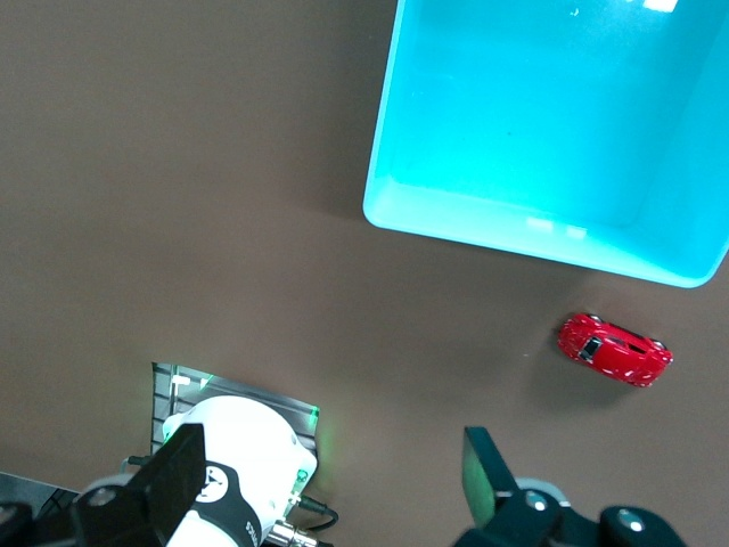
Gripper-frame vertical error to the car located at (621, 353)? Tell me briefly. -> It's 4cm down in the gripper's frame.
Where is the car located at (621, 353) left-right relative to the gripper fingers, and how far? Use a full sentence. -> The off-center distance of the car located at (621, 353) from the gripper centerline is 24cm right.
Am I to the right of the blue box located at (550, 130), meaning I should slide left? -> Nope
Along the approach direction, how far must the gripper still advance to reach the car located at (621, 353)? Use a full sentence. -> The gripper's remaining advance to be level with the car located at (621, 353) is 23cm.
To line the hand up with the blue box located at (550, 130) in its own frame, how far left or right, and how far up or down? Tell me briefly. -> The gripper should go 16cm right and 15cm up.
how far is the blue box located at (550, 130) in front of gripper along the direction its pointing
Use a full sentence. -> The forward offset of the blue box located at (550, 130) from the gripper's fingertips along the approach axis is 21cm.
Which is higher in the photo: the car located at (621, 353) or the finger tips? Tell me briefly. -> The car located at (621, 353) is higher in the photo.
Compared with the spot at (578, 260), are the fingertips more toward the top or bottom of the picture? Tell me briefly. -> The fingertips are closer to the bottom edge than the spot at (578, 260).
